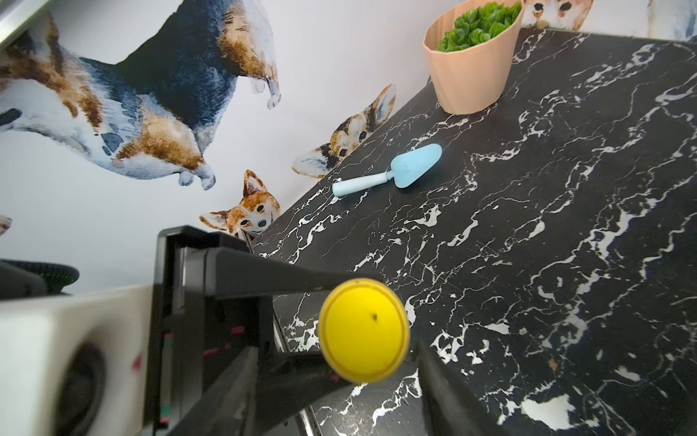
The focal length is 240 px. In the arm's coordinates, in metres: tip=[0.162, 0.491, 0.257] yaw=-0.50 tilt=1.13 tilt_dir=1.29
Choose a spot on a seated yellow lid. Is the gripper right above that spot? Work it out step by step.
Seated yellow lid: pixel (364, 326)
Going straight down, the gripper lands at: (340, 360)
Gap right in the image: about 0.013 m
Gap up in the image: about 0.009 m
Image right, in the arm's axes = (cos(yaw), sin(yaw)) = (cos(-0.50), sin(-0.50)) = (0.878, -0.479)
Image up, in the arm's axes = (-sin(yaw), cos(yaw)) = (0.479, 0.878)
Move = gap right * image right + gap up * image up = 0.013 * (0.878, -0.479) + 0.009 * (0.479, 0.878) = (0.016, 0.002) m
New position = tip + move = (0.162, 0.491) + (0.016, 0.002) = (0.178, 0.493) m
Length of the move = sqrt(0.016^2 + 0.002^2) = 0.016 m
Lined up (within 0.02 m)? 0.016 < 0.02, so yes
